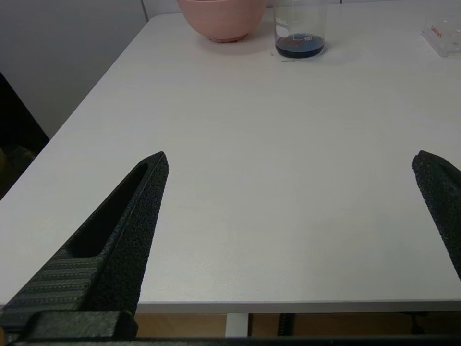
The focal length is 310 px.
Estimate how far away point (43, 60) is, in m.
0.740
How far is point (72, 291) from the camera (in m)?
0.065
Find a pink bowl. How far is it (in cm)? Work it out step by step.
Pixel: (223, 19)
Edges: (187, 21), (260, 21)
Span in pixels = 260 - 187 = 73 px
Physical span: about 11.5 cm
Depth = focal length * physical span / span in pixels = 310 * 11.5 / 73 = 48.8 cm
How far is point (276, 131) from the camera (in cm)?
34.0
